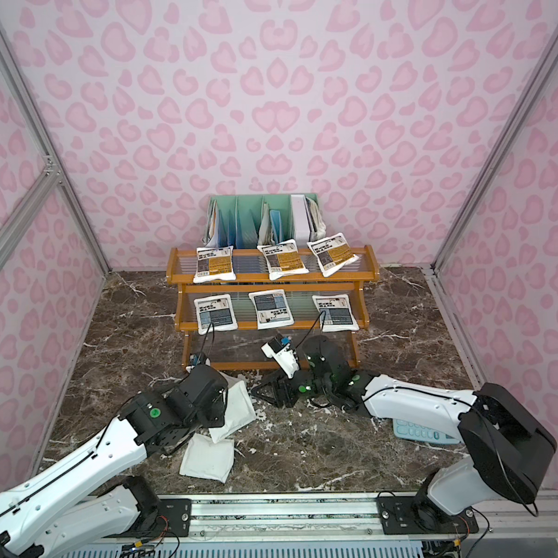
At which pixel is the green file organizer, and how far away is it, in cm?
(245, 220), 110.6 cm
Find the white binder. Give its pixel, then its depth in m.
(298, 205), 1.038 m
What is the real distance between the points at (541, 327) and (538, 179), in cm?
35.9
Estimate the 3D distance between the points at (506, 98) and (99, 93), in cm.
99.4
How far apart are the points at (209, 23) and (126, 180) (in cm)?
45.7
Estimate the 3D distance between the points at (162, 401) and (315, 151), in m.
0.769
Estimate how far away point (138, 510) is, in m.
0.629
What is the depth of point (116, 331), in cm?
107.8
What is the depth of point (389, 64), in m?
0.810
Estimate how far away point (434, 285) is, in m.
1.214
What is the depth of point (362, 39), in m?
0.778
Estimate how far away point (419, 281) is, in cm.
119.7
